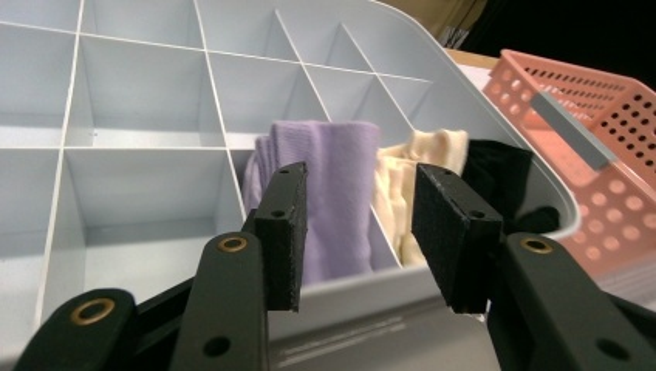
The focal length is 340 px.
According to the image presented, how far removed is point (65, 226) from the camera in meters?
0.123

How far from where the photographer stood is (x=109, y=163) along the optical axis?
0.450 ft

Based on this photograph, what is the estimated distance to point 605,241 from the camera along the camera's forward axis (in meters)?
0.255

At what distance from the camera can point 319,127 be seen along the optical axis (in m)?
0.154

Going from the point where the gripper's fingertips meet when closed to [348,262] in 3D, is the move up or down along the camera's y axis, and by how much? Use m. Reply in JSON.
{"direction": "down", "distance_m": 0.033}

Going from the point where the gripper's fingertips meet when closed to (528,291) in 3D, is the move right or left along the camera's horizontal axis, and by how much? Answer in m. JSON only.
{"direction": "right", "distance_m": 0.025}

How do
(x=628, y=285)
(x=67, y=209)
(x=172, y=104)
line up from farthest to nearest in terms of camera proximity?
1. (x=628, y=285)
2. (x=172, y=104)
3. (x=67, y=209)

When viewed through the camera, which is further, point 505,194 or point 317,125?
point 505,194

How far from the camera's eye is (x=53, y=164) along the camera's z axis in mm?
129

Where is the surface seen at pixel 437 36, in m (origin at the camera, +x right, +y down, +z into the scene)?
(0.552, -0.756, 1.692)

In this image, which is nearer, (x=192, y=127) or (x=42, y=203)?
(x=42, y=203)

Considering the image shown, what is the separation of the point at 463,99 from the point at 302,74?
0.125 metres

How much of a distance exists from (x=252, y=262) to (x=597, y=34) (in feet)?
4.561

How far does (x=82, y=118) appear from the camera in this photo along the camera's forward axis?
0.164 meters

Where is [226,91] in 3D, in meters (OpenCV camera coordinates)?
(-0.067, -0.062, 0.221)

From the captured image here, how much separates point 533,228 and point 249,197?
14.8cm

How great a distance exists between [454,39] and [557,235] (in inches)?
67.94

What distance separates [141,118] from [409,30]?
228 millimetres

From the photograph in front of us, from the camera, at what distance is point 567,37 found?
3.689ft

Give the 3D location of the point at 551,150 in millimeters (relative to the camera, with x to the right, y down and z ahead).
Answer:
(271, -42, 404)

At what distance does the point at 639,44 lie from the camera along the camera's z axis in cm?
95.0

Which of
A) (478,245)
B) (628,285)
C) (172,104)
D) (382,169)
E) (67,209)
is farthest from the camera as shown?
(628,285)

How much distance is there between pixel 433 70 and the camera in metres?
0.279

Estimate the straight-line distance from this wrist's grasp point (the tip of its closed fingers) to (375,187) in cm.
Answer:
5.9

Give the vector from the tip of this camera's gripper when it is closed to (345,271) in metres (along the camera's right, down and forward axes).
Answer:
(-0.002, 0.038, 0.044)

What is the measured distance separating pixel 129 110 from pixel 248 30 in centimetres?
11.7

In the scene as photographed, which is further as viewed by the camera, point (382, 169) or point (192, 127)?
point (192, 127)
